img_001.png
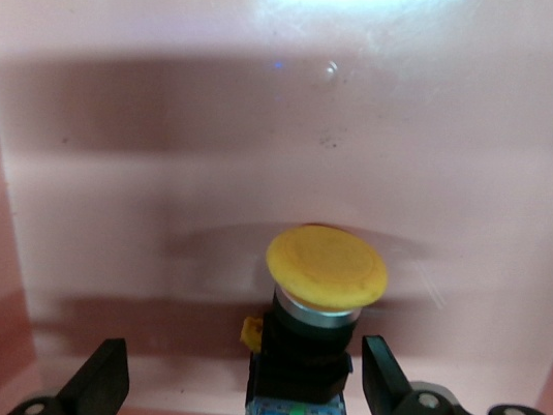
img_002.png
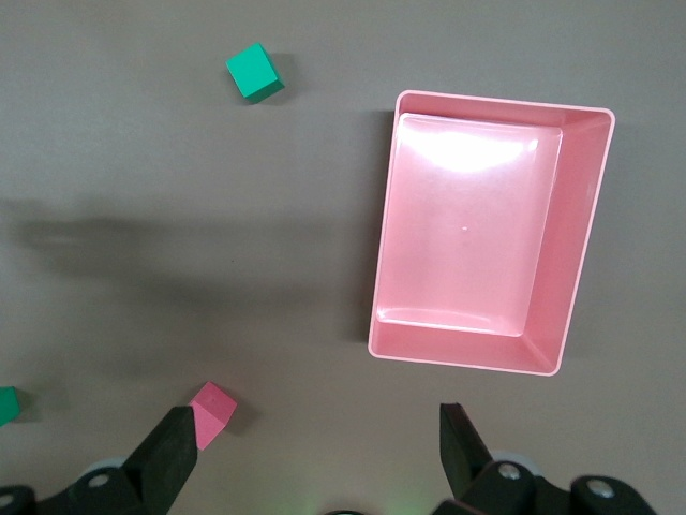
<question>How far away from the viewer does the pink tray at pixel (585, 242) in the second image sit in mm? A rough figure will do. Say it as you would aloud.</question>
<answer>four hundred eighty-five millimetres</answer>
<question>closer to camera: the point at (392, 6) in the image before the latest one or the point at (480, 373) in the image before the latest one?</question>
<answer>the point at (392, 6) in the image before the latest one</answer>
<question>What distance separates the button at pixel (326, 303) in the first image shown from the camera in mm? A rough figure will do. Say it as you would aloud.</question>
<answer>one hundred twenty-four millimetres</answer>
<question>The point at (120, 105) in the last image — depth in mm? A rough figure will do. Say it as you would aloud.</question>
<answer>five hundred seventy-three millimetres</answer>
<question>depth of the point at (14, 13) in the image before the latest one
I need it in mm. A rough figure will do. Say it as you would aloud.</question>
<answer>one hundred twenty-two millimetres</answer>
